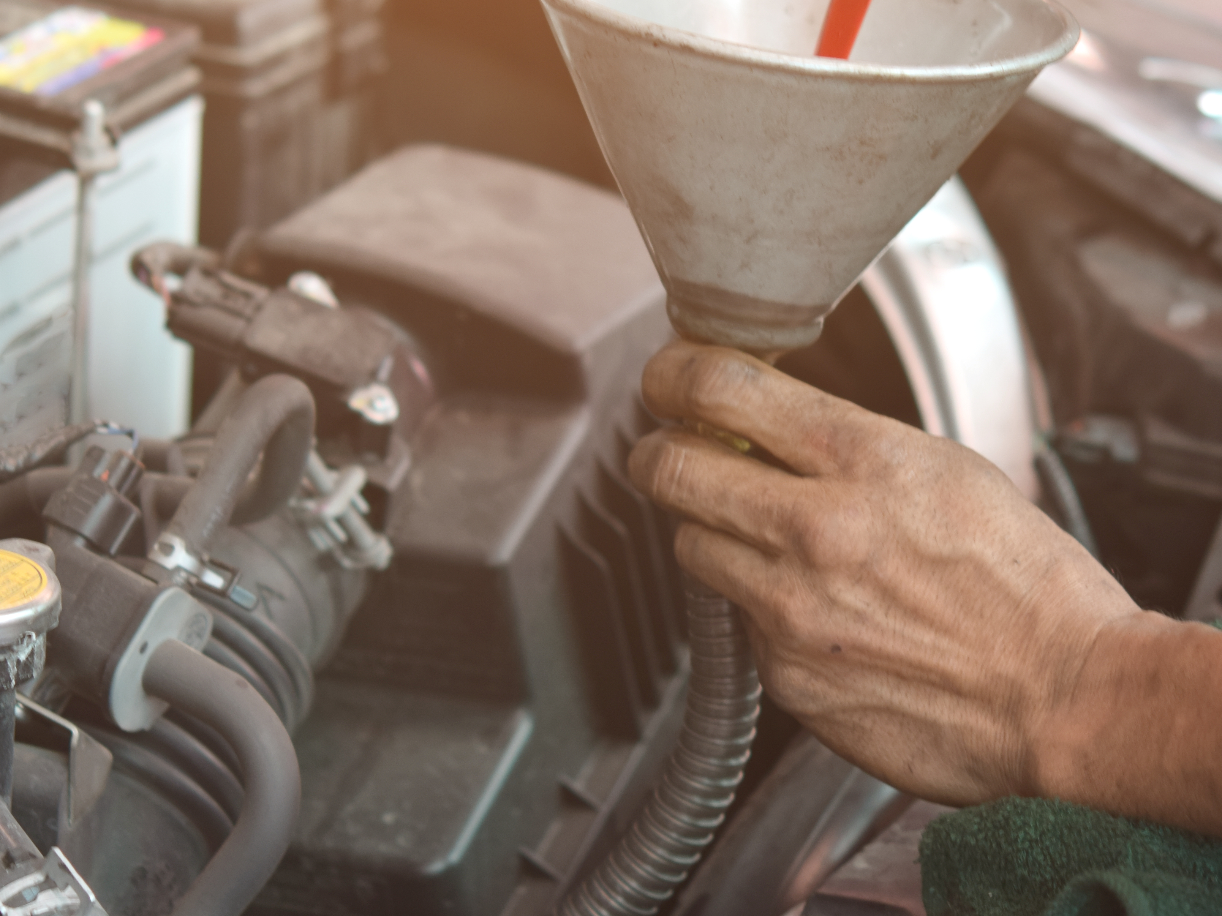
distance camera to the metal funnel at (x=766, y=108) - 78 centimetres
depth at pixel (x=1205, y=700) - 80 centimetres
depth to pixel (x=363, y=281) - 107 centimetres
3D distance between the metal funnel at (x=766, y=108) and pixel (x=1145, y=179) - 47 centimetres
